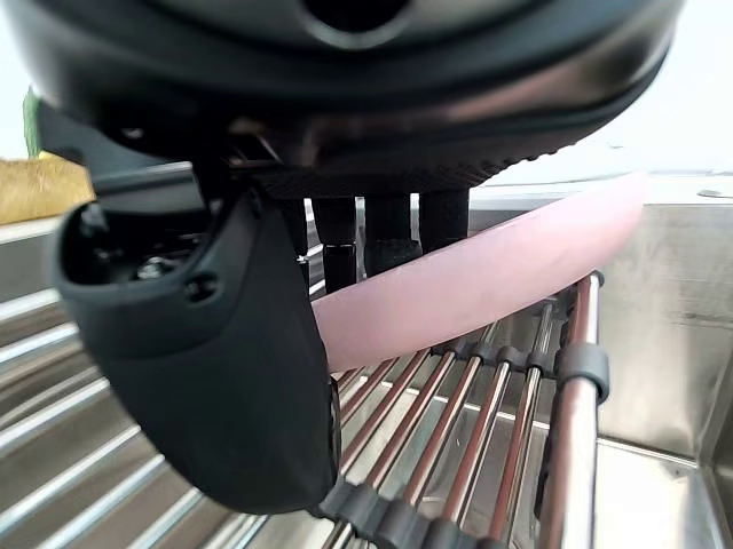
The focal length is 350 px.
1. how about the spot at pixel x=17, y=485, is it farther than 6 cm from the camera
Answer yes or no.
Yes
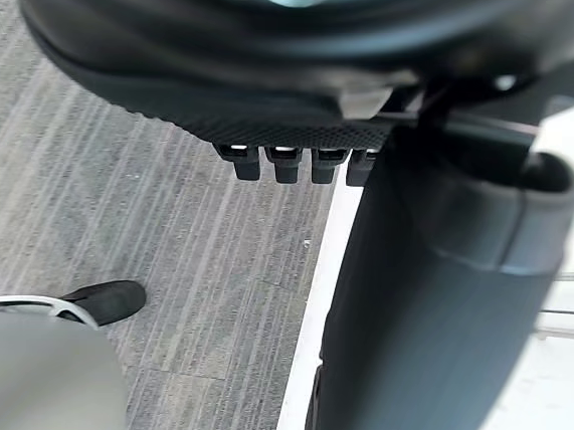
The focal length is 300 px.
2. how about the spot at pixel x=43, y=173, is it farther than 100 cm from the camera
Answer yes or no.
No
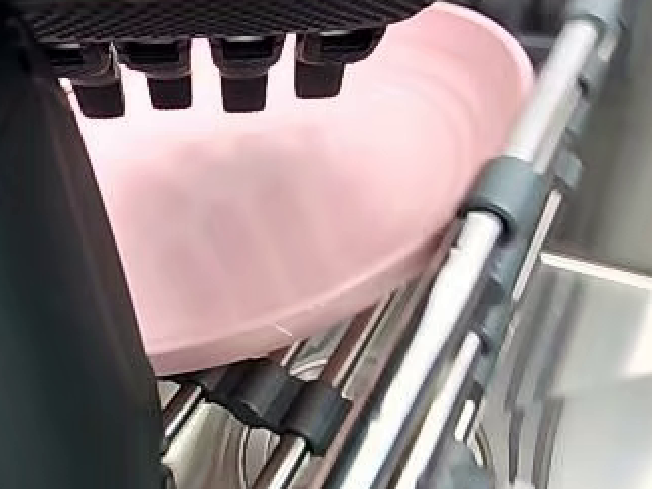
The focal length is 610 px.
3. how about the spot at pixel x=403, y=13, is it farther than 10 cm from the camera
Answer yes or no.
No
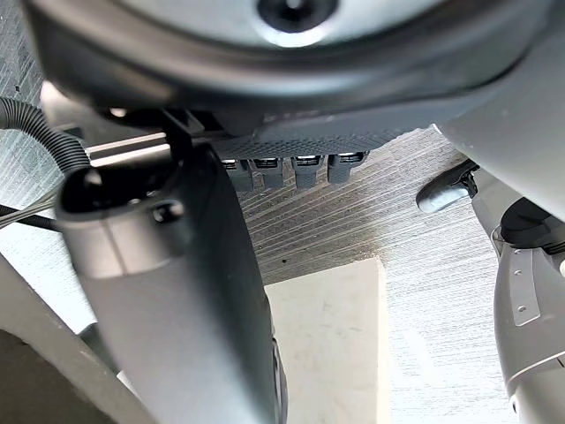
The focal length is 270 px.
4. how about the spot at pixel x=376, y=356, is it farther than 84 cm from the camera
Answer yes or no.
No
